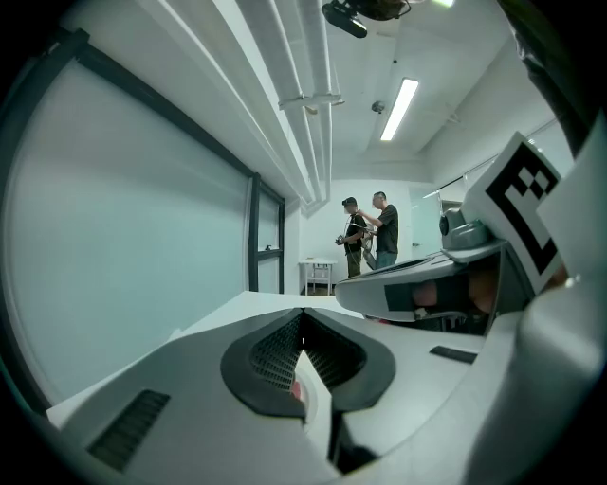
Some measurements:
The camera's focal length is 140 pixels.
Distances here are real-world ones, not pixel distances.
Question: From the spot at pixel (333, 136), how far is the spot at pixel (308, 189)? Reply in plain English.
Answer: Measured point to point, the spot at pixel (333, 136) and the spot at pixel (308, 189) are 1.44 m apart.

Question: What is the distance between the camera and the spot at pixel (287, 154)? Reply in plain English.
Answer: The estimated depth of the spot at pixel (287, 154) from the camera is 1.42 m.

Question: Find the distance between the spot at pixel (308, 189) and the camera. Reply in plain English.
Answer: From the viewpoint of this photo, the spot at pixel (308, 189) is 2.49 m away.

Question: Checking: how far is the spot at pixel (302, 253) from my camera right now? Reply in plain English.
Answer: The image puts the spot at pixel (302, 253) at a depth of 2.50 m.

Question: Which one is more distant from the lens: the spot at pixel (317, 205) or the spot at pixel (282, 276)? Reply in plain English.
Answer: From the camera's viewpoint, the farther of the spot at pixel (317, 205) and the spot at pixel (282, 276) is the spot at pixel (317, 205).

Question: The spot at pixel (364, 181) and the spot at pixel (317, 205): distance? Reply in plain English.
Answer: The vector from the spot at pixel (364, 181) to the spot at pixel (317, 205) has a length of 1.26 m.

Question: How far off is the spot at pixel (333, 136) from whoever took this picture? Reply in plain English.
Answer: The spot at pixel (333, 136) has a depth from the camera of 2.65 m.

